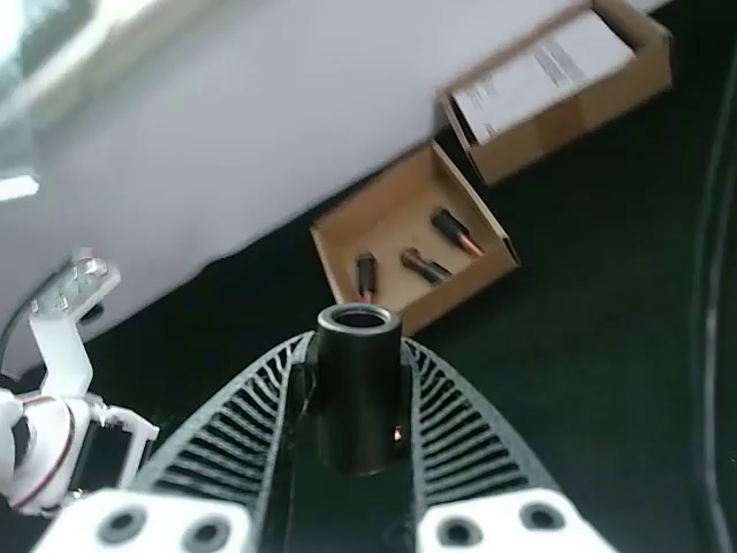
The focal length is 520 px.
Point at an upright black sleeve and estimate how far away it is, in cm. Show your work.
Position in the image: (358, 386)
Edge pixels: (353, 475), (358, 303)
Size in pixels = sqrt((358 - 353)^2 + (475 - 303)^2) = 172 px
Actual size: about 4.2 cm
Depth = focal length * actual size / size in pixels = 520 * 4.2 / 172 = 12.7 cm
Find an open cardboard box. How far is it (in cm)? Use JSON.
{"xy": [371, 213], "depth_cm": 54.5}
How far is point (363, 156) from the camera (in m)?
0.60
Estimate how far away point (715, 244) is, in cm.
35.9
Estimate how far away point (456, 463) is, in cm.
9.1
